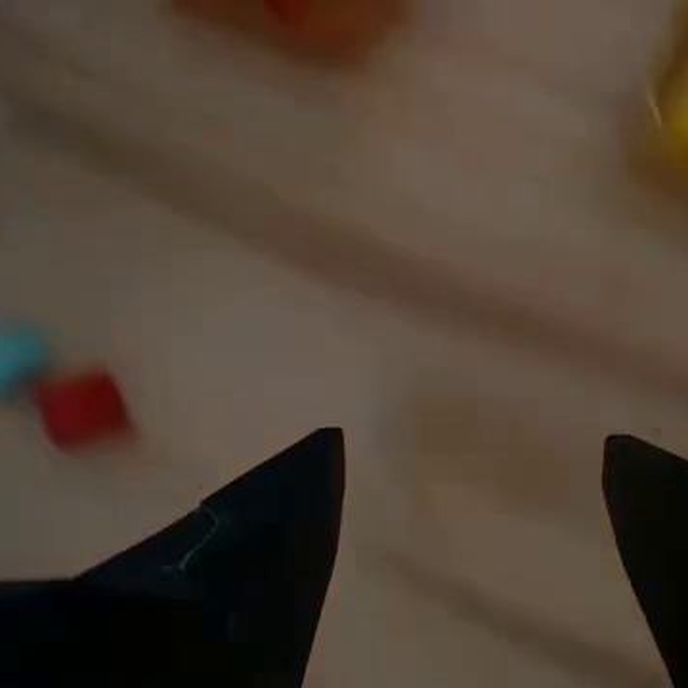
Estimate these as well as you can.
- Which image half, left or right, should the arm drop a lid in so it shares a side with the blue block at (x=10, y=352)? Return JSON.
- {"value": "left"}
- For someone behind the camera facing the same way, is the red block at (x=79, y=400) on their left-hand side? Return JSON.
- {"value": "yes"}
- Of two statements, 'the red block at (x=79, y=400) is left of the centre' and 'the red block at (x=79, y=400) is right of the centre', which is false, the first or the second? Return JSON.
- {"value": "the second"}
